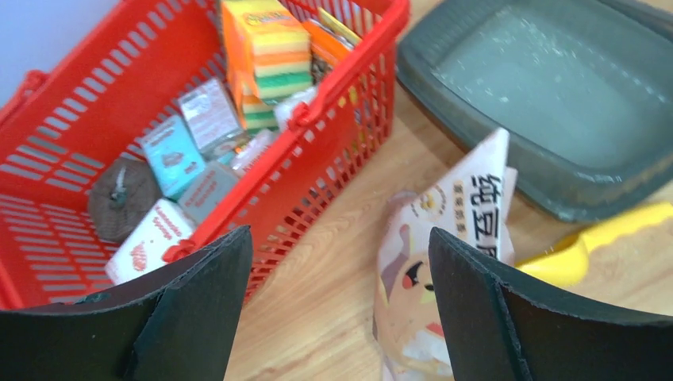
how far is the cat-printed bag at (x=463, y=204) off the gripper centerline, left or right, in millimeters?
right: 114 millimeters

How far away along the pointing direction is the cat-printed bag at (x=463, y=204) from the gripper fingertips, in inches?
approx. 4.5 inches

